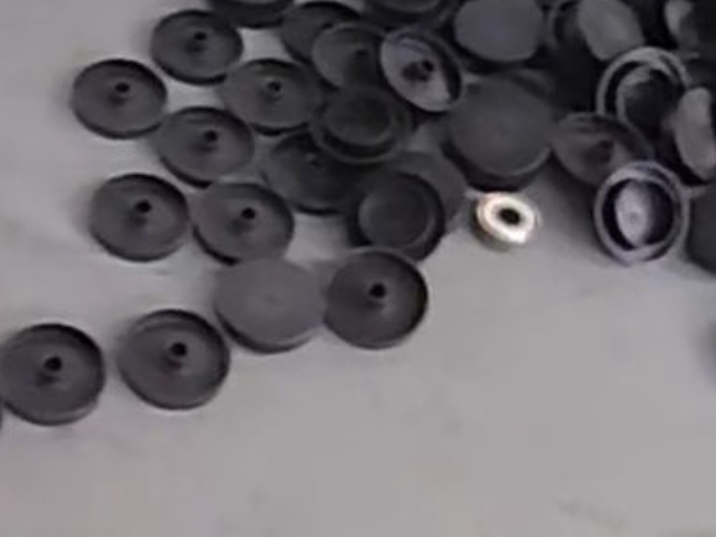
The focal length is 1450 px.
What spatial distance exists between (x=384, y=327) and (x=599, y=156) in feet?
0.35

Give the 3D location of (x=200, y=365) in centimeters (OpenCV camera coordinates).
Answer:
(-4.8, 2.9, 43.8)

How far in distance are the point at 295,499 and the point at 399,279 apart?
8.4 centimetres

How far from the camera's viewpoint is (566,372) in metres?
0.47

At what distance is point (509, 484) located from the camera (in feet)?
1.45

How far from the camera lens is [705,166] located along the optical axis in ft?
1.73

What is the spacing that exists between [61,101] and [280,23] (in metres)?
0.09

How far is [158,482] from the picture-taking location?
413 millimetres

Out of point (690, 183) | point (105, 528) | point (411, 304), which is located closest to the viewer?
point (105, 528)

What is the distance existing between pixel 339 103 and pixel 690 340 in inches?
5.47

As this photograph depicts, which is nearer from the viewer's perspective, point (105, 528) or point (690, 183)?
point (105, 528)

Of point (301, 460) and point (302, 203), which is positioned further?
point (302, 203)

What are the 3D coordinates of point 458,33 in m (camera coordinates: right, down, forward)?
(0.036, -0.087, 0.542)

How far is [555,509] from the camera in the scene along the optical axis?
1.442ft

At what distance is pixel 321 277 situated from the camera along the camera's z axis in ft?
1.52

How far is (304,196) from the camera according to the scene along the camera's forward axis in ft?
1.60

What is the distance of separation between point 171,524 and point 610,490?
5.21 inches

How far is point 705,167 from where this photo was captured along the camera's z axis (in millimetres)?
527

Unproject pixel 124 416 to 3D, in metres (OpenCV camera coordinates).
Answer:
(-0.069, 0.044, 0.423)

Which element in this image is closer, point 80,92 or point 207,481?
point 207,481

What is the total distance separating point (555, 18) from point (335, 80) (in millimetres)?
87

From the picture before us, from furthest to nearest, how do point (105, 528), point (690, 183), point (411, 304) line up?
point (690, 183)
point (411, 304)
point (105, 528)

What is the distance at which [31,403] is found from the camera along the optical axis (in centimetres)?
41.8
